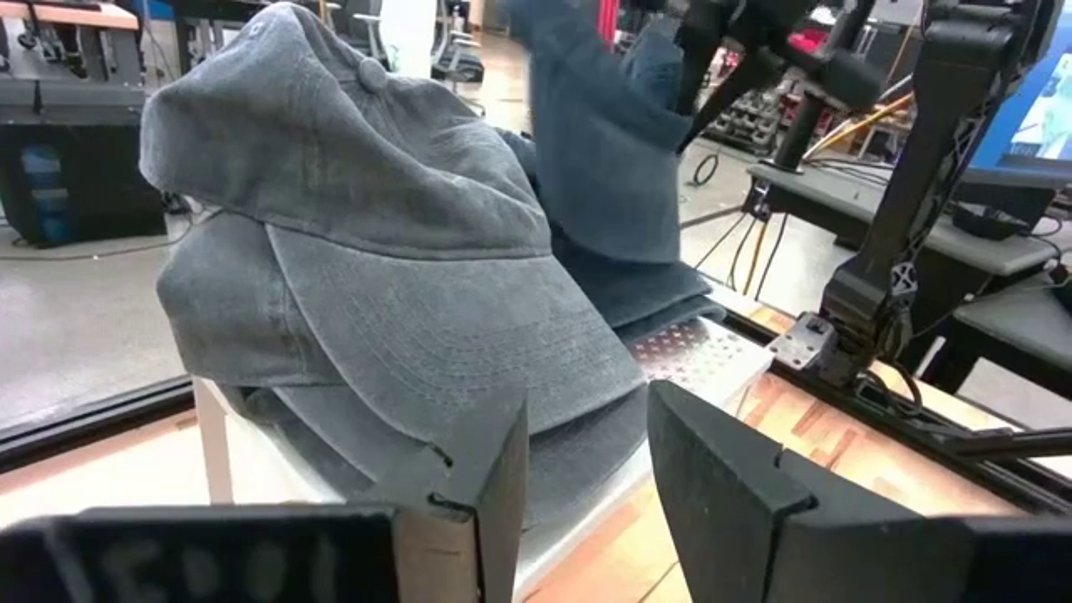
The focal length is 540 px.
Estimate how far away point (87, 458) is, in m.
0.416
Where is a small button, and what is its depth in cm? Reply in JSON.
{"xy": [371, 69], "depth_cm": 26.3}
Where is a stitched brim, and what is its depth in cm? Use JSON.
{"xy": [426, 309], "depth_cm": 20.7}
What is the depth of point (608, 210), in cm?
35.9
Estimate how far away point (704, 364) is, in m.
0.379
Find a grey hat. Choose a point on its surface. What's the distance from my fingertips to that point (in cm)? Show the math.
Where the fingertips would meet: pixel (591, 401), depth ≈ 11.0 cm
Grey hat: pixel (371, 283), depth ≈ 19.6 cm
Ahead = object depth - fingertip depth = 19.6 - 11.0 = 8.6 cm
Right of the fingertips ≈ -7.2 cm
Down from the fingertips ≈ -2.7 cm
Distance = sqrt(ahead^2 + right^2 + down^2) = sqrt(8.6^2 + (-7.2)^2 + (-2.7)^2) = 11.5 cm
